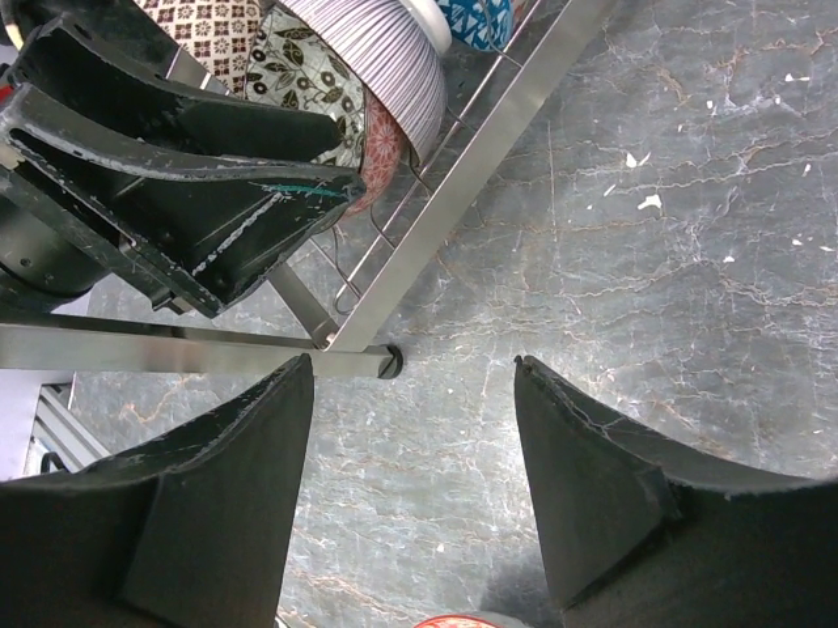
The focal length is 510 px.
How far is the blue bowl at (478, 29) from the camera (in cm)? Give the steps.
Real size ≈ 2.9 cm
Opposite edges: (449, 25), (512, 25)
Apparent size = 512 - 449 = 63 px
Depth = focal length × real size / apparent size = 510 × 2.9 / 63 = 23.5 cm
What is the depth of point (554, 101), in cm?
29.1
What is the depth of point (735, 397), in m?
0.23
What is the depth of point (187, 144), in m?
0.23
